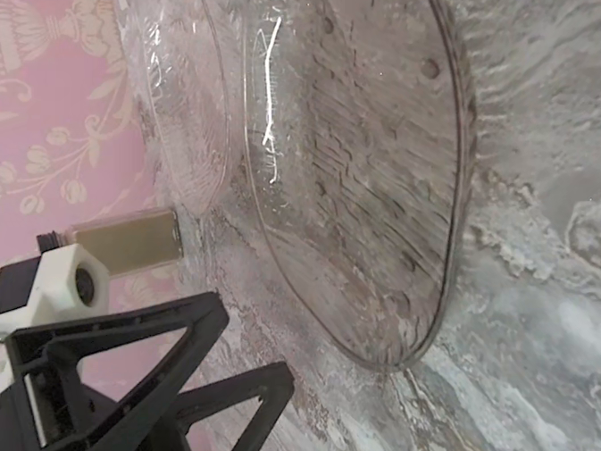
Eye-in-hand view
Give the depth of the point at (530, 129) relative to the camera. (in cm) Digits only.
15.7
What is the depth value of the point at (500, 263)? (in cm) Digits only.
17.7
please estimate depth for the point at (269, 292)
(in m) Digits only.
0.350
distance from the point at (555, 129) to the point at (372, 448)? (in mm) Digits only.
173
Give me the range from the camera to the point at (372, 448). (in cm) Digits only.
27.4
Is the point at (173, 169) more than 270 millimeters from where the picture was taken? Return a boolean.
True
